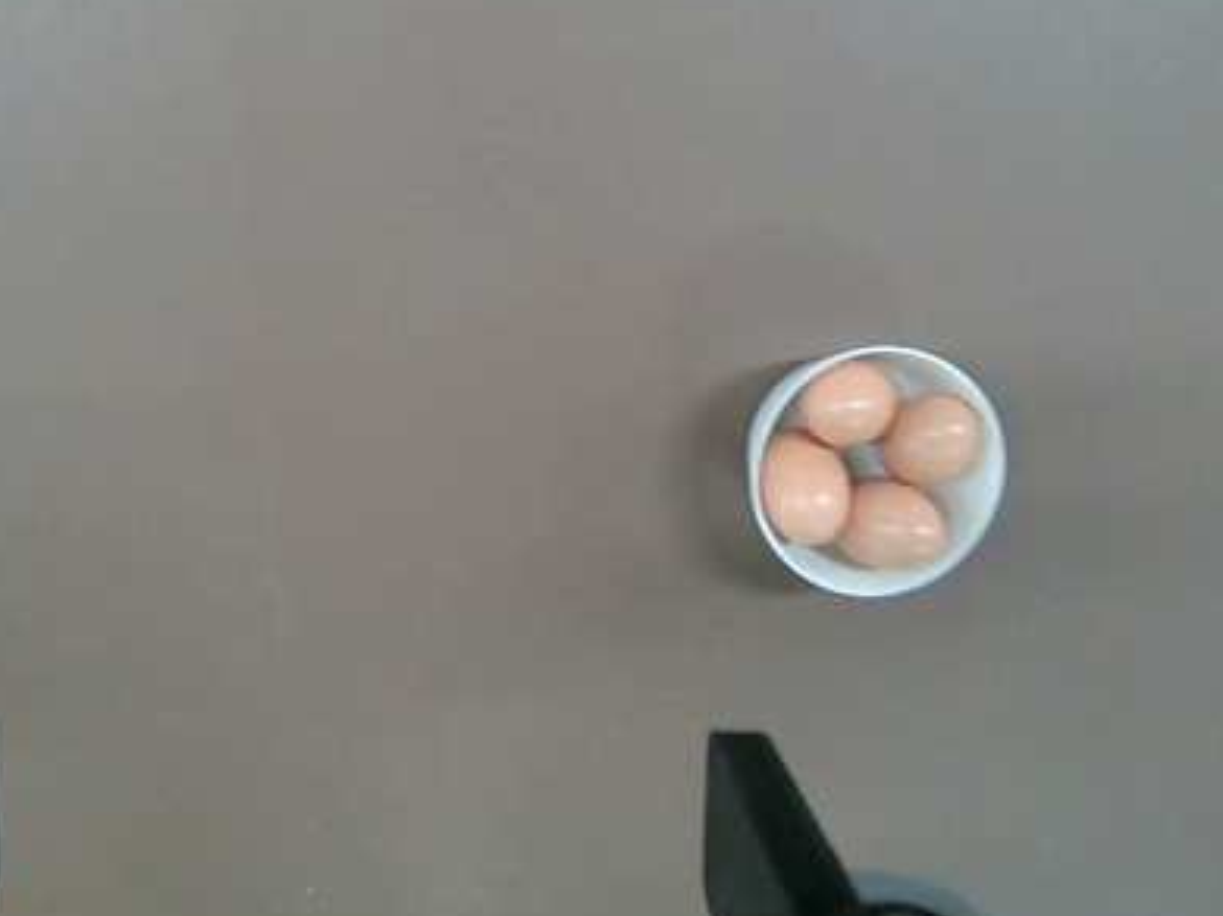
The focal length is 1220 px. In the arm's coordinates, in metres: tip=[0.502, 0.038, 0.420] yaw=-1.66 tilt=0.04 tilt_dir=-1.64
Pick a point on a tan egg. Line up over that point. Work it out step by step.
Tan egg: at (804, 484)
Going straight down, the gripper lands at: (375, 340)
Offset right in the picture ~ 0.194 m
Offset up in the picture ~ -0.064 m
Picture right, in the arm's axes = (cos(yaw), sin(yaw)) = (cos(-1.66), sin(-1.66)) = (-0.089, -0.996)
Picture up, in the arm's axes = (-sin(yaw), cos(yaw)) = (0.996, -0.089)
Move = offset right * picture right + offset up * picture up = 0.194 * (-0.089, -0.996) + (-0.064) * (0.996, -0.089) = (-0.081, -0.188) m
New position = tip + move = (0.502, 0.038) + (-0.081, -0.188) = (0.421, -0.150) m
Distance to move = sqrt((-0.081)**2 + (-0.188)**2) = 0.205 m
Lined up already (within 0.02 m)? 0.205 >= 0.02, so no
